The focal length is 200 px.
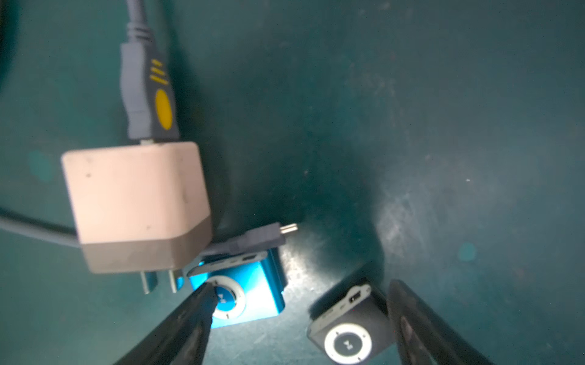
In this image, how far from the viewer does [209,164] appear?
0.317 feet

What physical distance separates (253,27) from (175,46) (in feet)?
0.114

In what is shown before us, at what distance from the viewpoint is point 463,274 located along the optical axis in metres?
0.102

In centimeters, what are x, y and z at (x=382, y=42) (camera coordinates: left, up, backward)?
(-3.4, 5.2, -8.4)

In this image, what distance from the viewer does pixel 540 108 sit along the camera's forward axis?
0.086 metres

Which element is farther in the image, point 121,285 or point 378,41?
point 121,285

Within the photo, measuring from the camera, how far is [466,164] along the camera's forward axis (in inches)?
3.60

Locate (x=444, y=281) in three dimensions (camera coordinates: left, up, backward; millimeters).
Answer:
(-72, -48, -103)

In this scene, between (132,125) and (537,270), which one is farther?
(537,270)

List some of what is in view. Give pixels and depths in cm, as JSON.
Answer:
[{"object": "pink charger", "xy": [136, 202], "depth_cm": 7.4}]

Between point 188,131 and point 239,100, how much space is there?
0.027 meters

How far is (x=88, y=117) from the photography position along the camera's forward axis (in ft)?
0.314

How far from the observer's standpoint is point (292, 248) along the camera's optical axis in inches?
4.05

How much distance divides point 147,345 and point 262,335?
6.8 centimetres

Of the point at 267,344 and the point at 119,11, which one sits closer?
the point at 119,11

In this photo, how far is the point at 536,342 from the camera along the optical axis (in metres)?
0.107

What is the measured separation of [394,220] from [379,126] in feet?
0.137

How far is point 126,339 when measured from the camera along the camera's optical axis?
119 mm
